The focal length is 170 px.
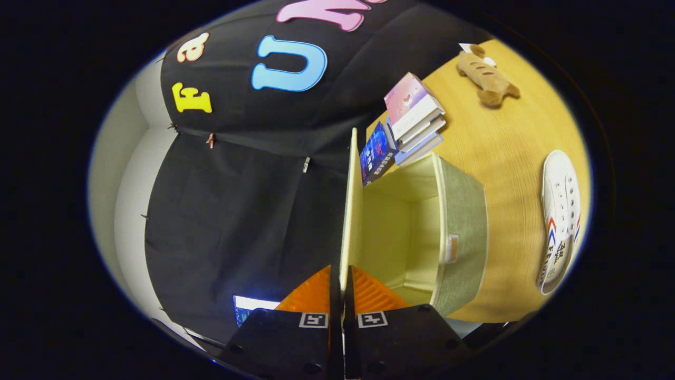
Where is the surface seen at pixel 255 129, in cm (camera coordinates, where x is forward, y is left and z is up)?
(86.2, 51.5, 46.2)

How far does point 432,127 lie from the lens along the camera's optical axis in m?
0.34

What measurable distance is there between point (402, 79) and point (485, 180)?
438 millimetres

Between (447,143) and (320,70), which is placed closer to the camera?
(447,143)

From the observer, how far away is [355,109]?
0.72 metres

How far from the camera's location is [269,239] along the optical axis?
33.20 inches

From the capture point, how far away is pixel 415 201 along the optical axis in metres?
0.41

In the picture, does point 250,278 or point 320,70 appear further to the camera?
point 250,278

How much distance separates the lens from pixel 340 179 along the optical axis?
42.49 inches

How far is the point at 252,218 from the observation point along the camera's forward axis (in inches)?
33.36

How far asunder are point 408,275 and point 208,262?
0.98 meters

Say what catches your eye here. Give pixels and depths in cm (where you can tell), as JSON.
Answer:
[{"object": "table", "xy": [506, 158]}, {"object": "box", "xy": [459, 227], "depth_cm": 17.9}]

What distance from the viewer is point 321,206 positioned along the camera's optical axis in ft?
3.25

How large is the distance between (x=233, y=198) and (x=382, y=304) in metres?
1.00

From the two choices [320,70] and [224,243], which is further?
[224,243]

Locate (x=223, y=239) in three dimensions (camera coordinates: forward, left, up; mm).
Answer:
(753, 642, -267)

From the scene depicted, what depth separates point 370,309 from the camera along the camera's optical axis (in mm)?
73

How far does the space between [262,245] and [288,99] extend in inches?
33.32
